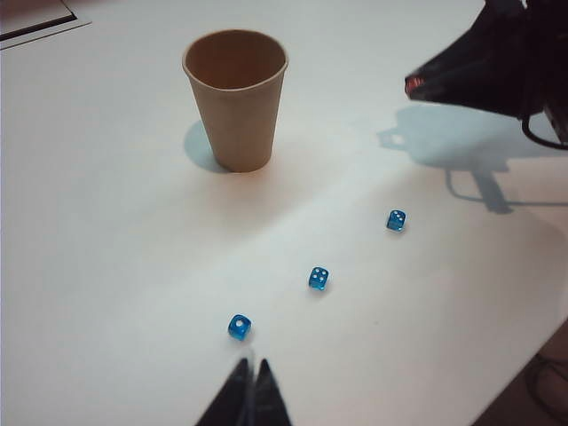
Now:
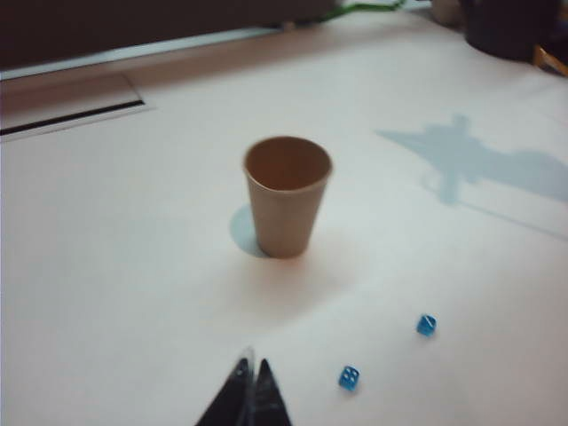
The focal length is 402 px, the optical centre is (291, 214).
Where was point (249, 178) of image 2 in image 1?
[193, 79]
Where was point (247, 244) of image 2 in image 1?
[205, 161]
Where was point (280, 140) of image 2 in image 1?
[224, 35]
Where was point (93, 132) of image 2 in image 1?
[22, 56]
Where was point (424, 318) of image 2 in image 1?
[393, 213]
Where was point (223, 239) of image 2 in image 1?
[178, 157]
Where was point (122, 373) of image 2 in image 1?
[84, 299]
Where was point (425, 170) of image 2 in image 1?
[391, 68]
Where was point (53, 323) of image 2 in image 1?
[3, 258]
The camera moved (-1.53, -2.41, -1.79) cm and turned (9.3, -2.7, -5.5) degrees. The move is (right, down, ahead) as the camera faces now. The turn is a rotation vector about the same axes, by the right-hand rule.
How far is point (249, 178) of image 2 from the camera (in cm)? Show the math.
Same point in image 1: (193, 79)
Lens distortion: small
With the camera's turn undone = (193, 79) rotated by (-9.3, 2.7, 5.5) degrees = (226, 142)
Shift in y = 142 - 178 = -36 px
Pixels from centre = 142 - 214 = -72 px
Depth = (focal length · move down - pixels from centre · move ahead) / shift = (402 · (-2.41) - (-72) · (-1.79)) / (-36) = (-968.82 - 128.88) / (-36) = -1097.7 / (-36) = 30.5 cm
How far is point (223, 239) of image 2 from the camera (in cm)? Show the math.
Same point in image 1: (178, 157)
Lens distortion: small
With the camera's turn undone = (178, 157) rotated by (-9.3, 2.7, 5.5) degrees = (202, 213)
Shift in y = 213 - 239 = -26 px
Pixels from centre = 213 - 214 = -1 px
Depth = (focal length · move down - pixels from centre · move ahead) / shift = (402 · (-2.41) - (-1) · (-1.79)) / (-26) = (-968.82 - 1.79) / (-26) = -970.61 / (-26) = 37.3 cm
